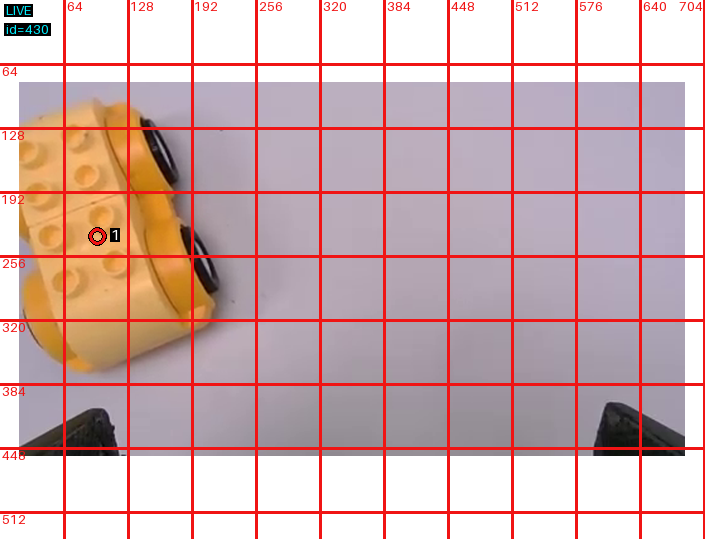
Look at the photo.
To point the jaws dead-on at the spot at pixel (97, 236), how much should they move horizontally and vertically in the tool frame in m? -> left 0.083 and up 0.009
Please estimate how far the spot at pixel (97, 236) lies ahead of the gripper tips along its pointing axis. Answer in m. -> 0.073
